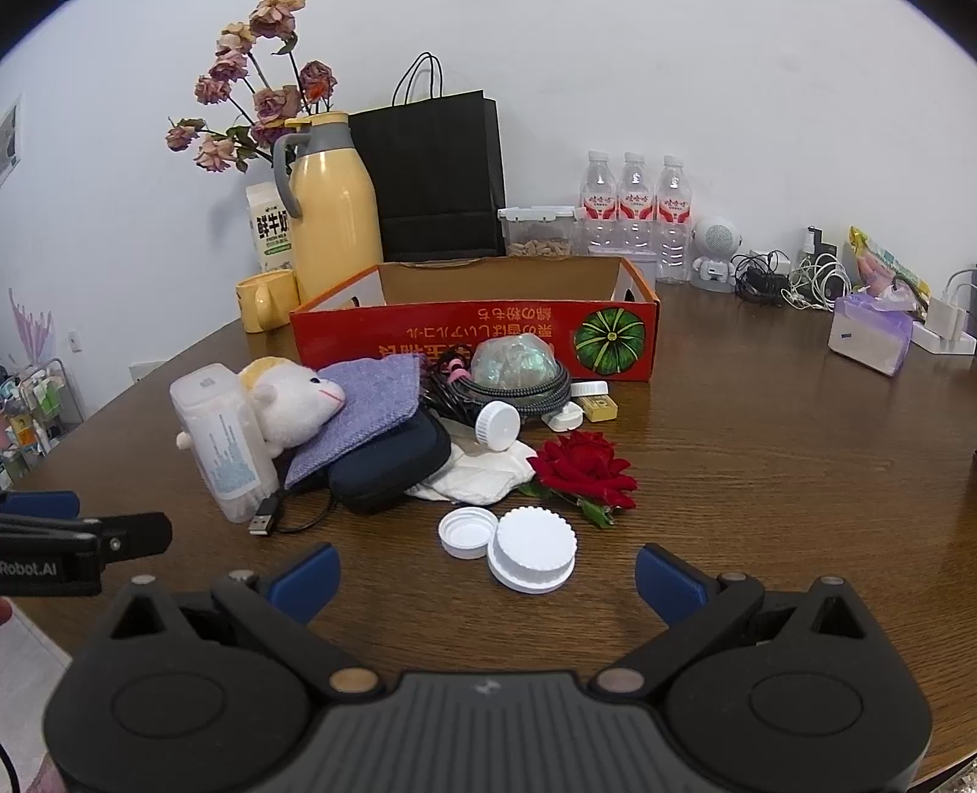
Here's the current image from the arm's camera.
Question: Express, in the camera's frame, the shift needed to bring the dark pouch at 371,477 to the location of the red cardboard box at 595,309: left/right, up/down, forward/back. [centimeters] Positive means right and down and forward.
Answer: 14.8, -12.5, 10.9

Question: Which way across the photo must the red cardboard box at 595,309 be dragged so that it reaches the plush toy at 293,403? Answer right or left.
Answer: left

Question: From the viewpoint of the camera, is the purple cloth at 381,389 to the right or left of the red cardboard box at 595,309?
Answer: left

